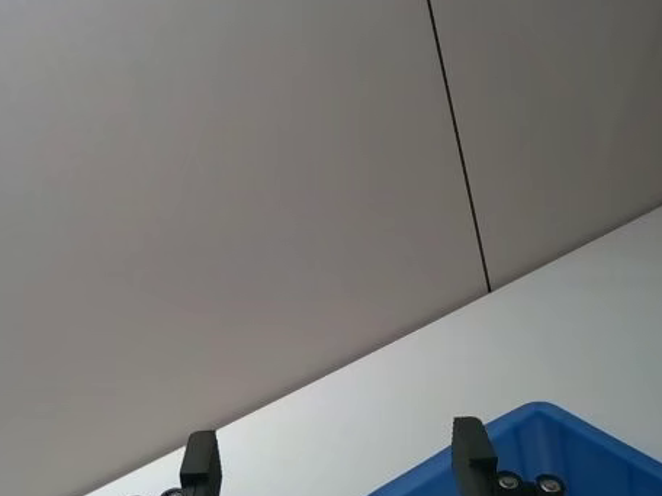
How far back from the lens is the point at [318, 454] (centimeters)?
48.8 centimeters
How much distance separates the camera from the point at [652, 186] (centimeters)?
77.9 centimeters
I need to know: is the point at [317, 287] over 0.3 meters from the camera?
yes
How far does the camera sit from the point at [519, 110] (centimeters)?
66.4 centimeters
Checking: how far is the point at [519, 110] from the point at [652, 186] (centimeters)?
25.4 centimeters
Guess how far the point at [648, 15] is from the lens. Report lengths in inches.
28.3 inches
